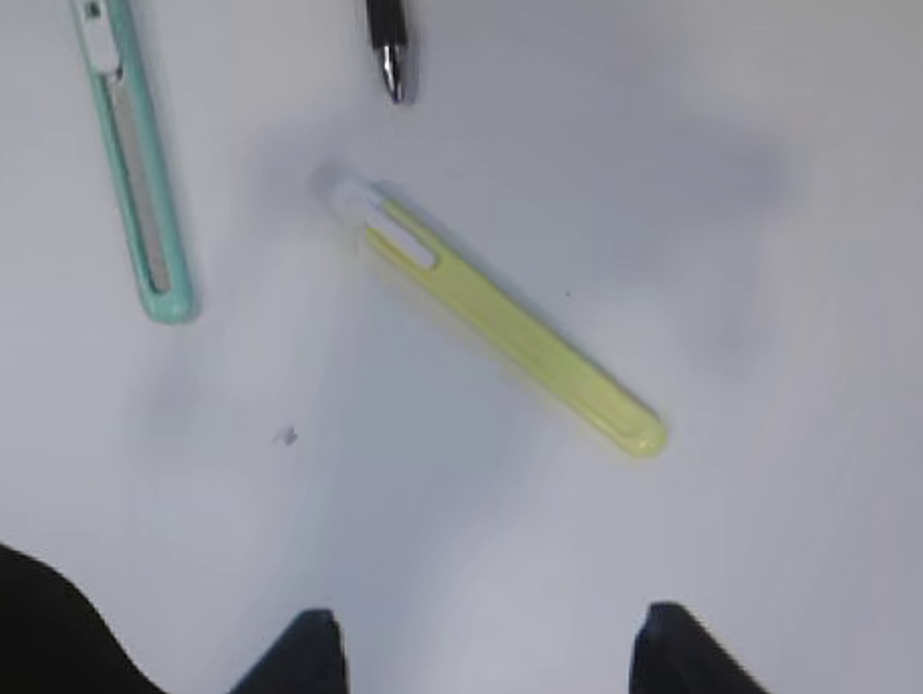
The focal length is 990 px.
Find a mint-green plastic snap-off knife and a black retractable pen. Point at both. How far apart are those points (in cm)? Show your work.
Mint-green plastic snap-off knife: at (113, 73), depth: about 30.6 cm
Black retractable pen: at (387, 21), depth: about 30.4 cm
Offset in the image plane: about 8.6 cm
Depth offset = 30.6 - 30.4 = 0.2 cm
Total distance = sqrt(offset in the image plane^2 + depth offset^2) = sqrt(8.6^2 + 0.2^2) = 8.6 cm
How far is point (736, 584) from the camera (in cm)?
32.2
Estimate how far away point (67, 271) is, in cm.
32.1
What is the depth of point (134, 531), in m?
0.327
